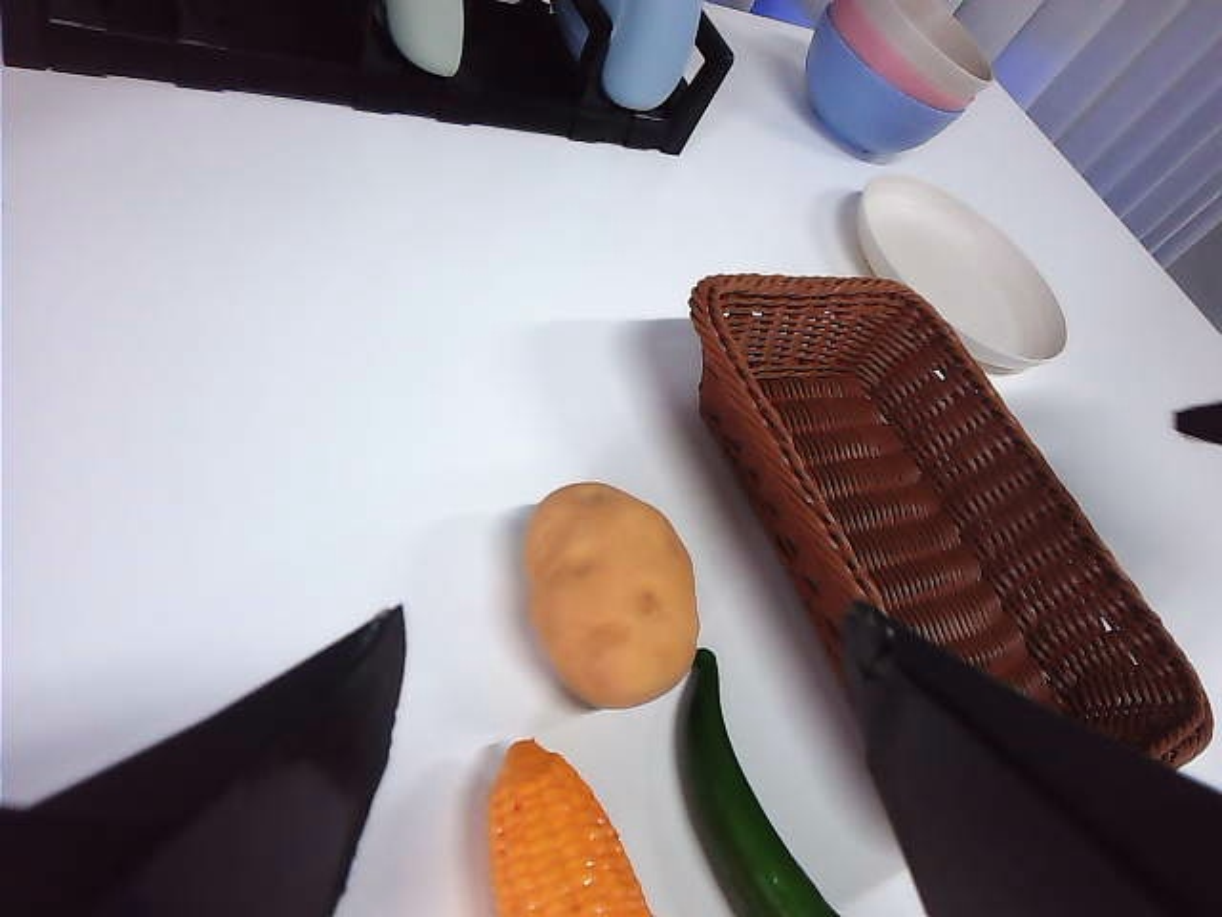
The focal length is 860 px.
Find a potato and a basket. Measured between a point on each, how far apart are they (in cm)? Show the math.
Potato: pixel (608, 564), depth ≈ 31.5 cm
Basket: pixel (905, 497), depth ≈ 48.8 cm
Gap in the image plane ≈ 16.5 cm
Depth gap = 48.8 - 31.5 = 17.3 cm
Distance = √(gap in the image plane² + depth gap²) = √(16.5² + 17.3²) = 23.9 cm
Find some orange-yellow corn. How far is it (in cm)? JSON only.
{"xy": [558, 854], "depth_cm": 26.0}
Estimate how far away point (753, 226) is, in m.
0.633
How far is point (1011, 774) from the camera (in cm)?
8.6
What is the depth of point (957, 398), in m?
0.493
